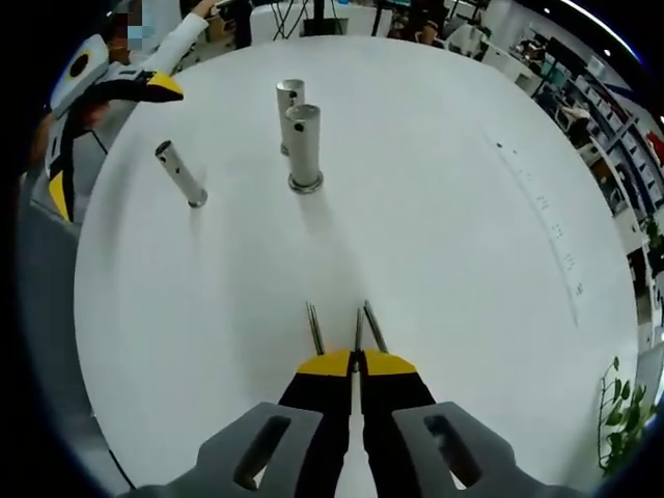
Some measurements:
<question>How far does the pinched cotter pin @ 359,330 lie from the point of view of this shot in cm? Just the number.</question>
<answer>12.5</answer>
<question>Distance, the surface at 515,241 to the pinched cotter pin @ 359,330 in cm? Just the number.</question>
<answer>16.7</answer>
<question>What is the depth value of the surface at 306,355 in cm? Just the number.</question>
<answer>11.7</answer>
<question>What's the distance from my viewpoint to the surface at 311,135 in cm? Just the number.</question>
<answer>11.1</answer>
<question>am i right that the surface at 357,429 is further from camera than the surface at 461,253
(yes/no)</question>
<answer>no</answer>
<question>Given the surface at 348,327 and the surface at 515,241, return the one closer to the camera.</question>
<answer>surface at 348,327</answer>
